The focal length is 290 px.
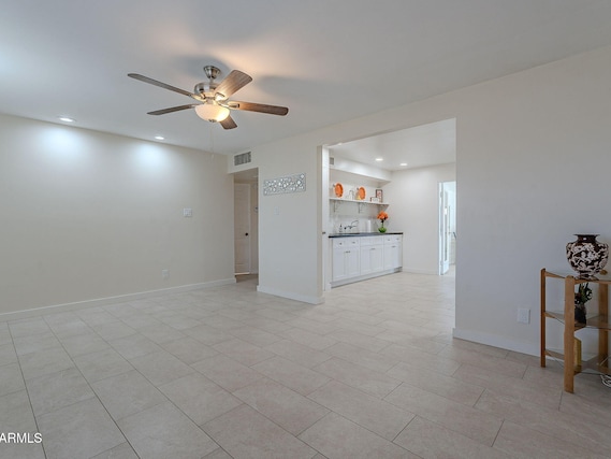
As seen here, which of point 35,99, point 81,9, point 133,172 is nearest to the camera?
point 81,9

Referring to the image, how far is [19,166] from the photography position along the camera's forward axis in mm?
3722

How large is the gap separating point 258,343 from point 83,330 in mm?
2047

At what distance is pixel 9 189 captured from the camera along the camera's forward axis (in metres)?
3.65

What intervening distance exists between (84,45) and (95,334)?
2720 mm

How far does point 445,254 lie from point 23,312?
7.83 meters

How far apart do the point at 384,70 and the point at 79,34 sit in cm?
233

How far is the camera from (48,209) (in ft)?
12.8

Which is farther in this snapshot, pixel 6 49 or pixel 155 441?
pixel 6 49

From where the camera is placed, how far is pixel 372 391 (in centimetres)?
199

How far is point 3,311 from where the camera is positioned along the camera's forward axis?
3.60m

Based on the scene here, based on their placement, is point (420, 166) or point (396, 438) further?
point (420, 166)

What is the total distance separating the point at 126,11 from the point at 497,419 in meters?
3.34

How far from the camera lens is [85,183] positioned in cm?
419

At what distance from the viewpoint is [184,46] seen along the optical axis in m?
2.20

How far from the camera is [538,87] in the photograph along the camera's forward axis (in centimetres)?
246

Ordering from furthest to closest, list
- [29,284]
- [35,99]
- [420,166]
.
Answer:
[420,166] > [29,284] > [35,99]

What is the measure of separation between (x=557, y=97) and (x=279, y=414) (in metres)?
3.20

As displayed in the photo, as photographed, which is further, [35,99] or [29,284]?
[29,284]

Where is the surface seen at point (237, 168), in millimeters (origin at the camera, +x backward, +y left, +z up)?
(-5567, 1283, 1163)

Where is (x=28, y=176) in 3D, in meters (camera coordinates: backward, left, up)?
(-3.77, 3.54, 0.67)

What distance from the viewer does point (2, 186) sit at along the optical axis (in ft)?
11.8

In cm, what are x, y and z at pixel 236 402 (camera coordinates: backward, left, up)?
(-189, 44, -111)
